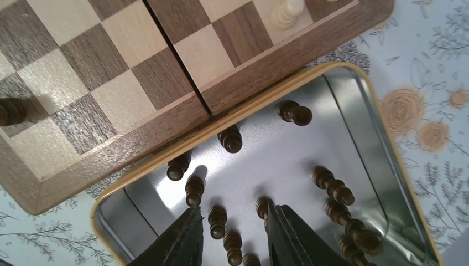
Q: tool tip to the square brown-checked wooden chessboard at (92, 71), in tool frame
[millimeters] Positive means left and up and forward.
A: [93, 44, 75]
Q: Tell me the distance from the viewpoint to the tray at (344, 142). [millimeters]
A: 198
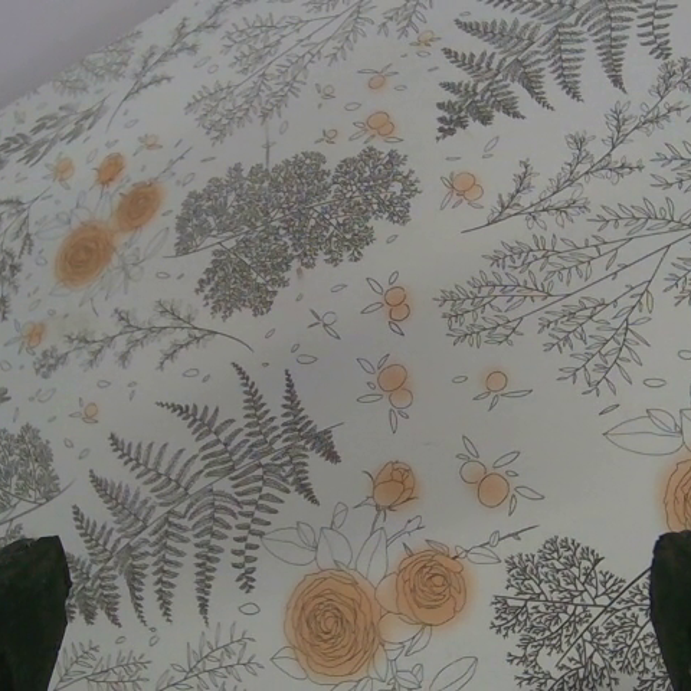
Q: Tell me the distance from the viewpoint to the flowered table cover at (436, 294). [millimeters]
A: 266
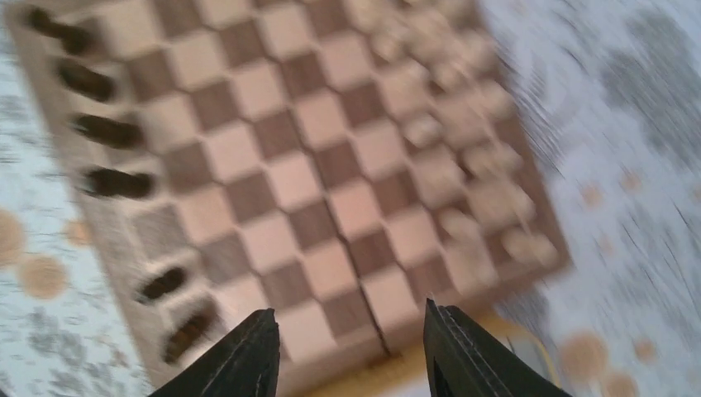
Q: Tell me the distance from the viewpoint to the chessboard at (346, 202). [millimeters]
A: 230
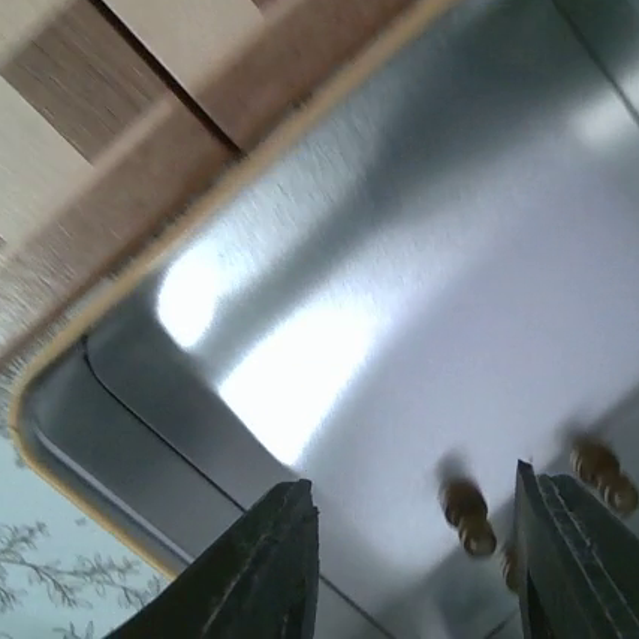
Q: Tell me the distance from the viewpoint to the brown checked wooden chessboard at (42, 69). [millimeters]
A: 156
